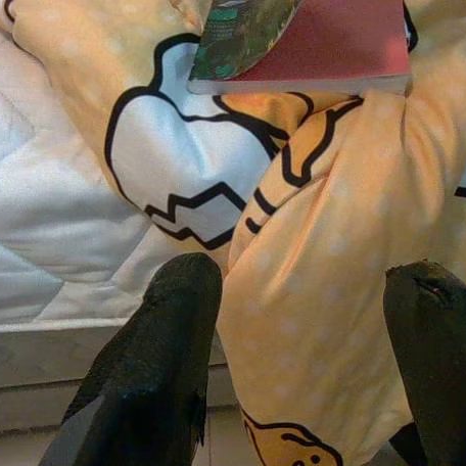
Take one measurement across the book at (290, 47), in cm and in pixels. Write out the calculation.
Real size ≈ 13.5 cm
Opposite edges: (198, 47), (407, 47)
Apparent size = 407 − 198 = 209 px
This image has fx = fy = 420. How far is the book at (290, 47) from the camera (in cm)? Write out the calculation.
Distance = focal length × real size ÷ apparent size = 420 × 13.5 ÷ 209 = 27.1 cm
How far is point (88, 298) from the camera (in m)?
0.32
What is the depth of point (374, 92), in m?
0.24
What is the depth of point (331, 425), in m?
0.31
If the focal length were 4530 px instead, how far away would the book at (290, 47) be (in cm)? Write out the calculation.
Distance = focal length × real size ÷ apparent size = 4530 × 13.5 ÷ 209 = 292.6 cm
